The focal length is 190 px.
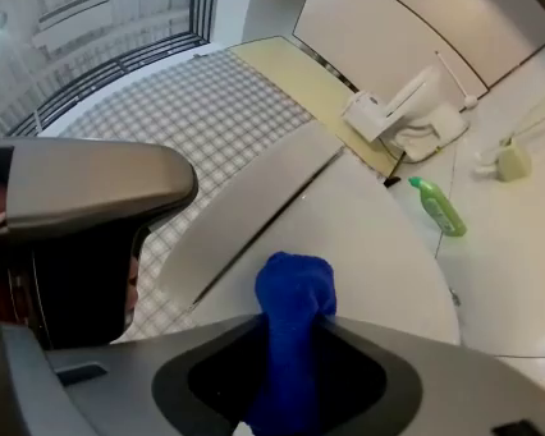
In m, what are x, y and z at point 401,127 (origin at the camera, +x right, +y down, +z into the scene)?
(0.854, -0.623, 1.065)

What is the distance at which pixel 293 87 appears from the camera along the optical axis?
4.281 feet

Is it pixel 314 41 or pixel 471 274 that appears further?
pixel 314 41

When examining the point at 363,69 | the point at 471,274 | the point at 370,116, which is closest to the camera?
the point at 471,274

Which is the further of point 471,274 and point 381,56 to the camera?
point 381,56

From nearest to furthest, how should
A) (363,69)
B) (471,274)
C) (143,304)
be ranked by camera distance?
(471,274), (143,304), (363,69)

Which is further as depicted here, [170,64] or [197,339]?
[170,64]

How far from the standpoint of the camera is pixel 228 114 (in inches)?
42.84

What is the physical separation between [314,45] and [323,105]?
0.869 meters

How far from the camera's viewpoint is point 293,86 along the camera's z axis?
1310 mm

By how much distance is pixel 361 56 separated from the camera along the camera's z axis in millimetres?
1278

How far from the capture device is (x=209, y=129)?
40.29 inches

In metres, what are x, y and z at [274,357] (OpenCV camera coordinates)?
(0.000, 0.073, 0.088)

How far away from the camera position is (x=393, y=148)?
140.4 centimetres

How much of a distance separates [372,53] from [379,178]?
3.641ft

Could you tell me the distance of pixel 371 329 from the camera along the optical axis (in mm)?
75

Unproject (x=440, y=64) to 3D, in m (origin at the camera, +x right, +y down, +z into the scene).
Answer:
(1.164, -1.118, 0.853)

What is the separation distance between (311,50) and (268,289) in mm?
2294

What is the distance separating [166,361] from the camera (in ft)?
0.177

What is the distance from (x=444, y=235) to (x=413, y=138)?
0.928 meters

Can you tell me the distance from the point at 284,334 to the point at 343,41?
6.910 feet

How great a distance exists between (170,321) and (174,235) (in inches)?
14.47

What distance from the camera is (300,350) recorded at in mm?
87
